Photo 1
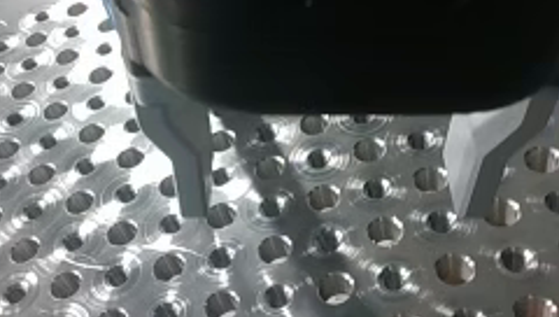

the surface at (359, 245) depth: 17.7 cm.
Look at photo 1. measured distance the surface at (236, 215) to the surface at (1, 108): 10.4 cm.
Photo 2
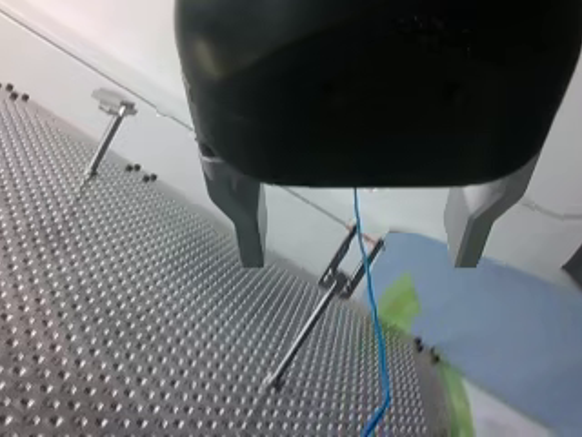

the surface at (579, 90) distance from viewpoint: 139.0 cm.
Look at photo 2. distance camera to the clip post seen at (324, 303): 48.5 cm.
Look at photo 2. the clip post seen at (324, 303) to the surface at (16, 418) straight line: 25.3 cm.
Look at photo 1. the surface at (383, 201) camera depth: 18.4 cm.
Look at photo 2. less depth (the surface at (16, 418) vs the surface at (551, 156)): The surface at (16, 418).
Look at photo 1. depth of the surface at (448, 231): 17.4 cm.
